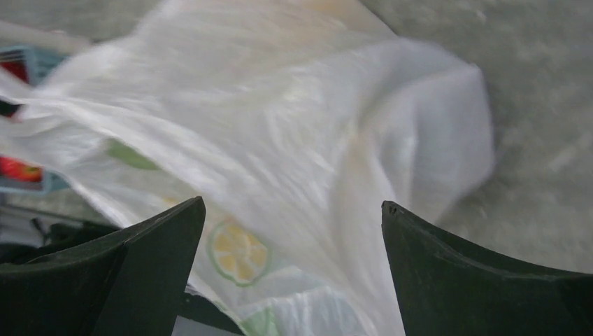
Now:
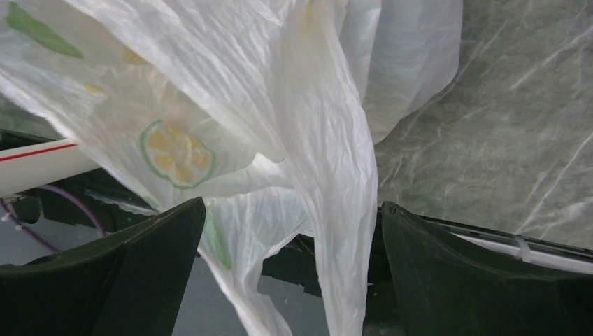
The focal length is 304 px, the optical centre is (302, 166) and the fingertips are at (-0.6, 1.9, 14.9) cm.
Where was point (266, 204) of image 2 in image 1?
[322, 303]
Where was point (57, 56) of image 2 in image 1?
[141, 174]
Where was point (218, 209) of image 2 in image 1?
[278, 309]
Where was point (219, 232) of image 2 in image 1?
[281, 332]
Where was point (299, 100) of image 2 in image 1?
[353, 228]
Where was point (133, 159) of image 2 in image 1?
[202, 263]
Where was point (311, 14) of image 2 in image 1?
[357, 149]
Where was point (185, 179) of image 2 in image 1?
[245, 276]
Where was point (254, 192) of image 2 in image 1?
[310, 290]
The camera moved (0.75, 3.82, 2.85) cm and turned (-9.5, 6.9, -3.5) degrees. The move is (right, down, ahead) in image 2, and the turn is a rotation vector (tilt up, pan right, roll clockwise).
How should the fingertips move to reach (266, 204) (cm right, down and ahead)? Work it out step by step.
In image 1: (322, 303)
Lens distortion: small
With the camera's turn undone = (322, 303) rotated by (9.5, -6.9, 3.5) degrees = (279, 246)
Parallax in y = 246 - 204 = 42 px
Pixels from centre = 246 - 166 = 80 px
Depth = (focal length * move down - pixels from centre * move ahead) / parallax = (304 * 3.82 - 80 * 2.85) / 42 = (1161.28 - 228) / 42 = 933.28 / 42 = 22.2 cm
Right of the camera = (x - centre x) * depth / focal length = (266 - 302) * 22.2 / 304 = -2.6 cm
Down from the camera = (y - centre y) * depth / focal length = (204 - 166) * 22.2 / 304 = 2.8 cm
From the fingertips = (right, down, depth) - fingertips = (-2.6, 2.8, 22.2) - (-0.6, 1.9, 14.9) = (-2.0, 0.9, 7.3) cm
Between the fingers? no
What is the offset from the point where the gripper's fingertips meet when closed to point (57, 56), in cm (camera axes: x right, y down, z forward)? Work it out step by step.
In image 1: (141, 174)
Lens distortion: small
With the camera's turn undone = (141, 174) rotated by (9.5, -6.9, 3.5) degrees = (90, 110)
Parallax in y = 110 - 56 = 54 px
Pixels from centre = 110 - 166 = -56 px
Depth = (focal length * move down - pixels from centre * move ahead) / parallax = (304 * 3.82 - (-56) * 2.85) / 54 = (1161.28 - (-159.6)) / 54 = 1320.88 / 54 = 24.5 cm
Right of the camera: about -20.0 cm
Down from the camera: about -9.0 cm
From the fingertips = (right, down, depth) - fingertips = (-20.0, -9.0, 24.5) - (-0.6, 1.9, 14.9) = (-19.4, -10.9, 9.6) cm
Between the fingers? no
